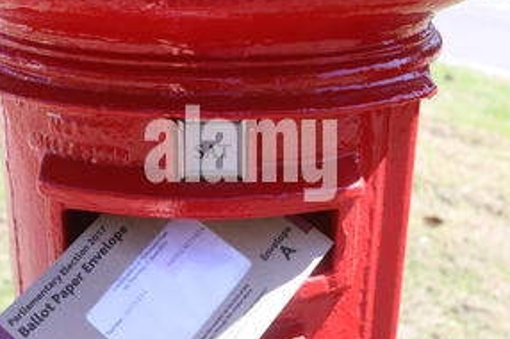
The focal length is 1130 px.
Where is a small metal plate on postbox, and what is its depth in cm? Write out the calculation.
Pixel: (211, 150)
Edges: (177, 152), (246, 148)
Size in pixels = √((246 − 177)² + (152 − 148)²) = 69 px
Actual size ≈ 6.8 cm
Depth = focal length × actual size / size in pixels = 1130 × 6.8 / 69 = 111.4 cm
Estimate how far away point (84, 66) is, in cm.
107.2
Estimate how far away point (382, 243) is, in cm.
127.0
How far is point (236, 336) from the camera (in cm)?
112.4
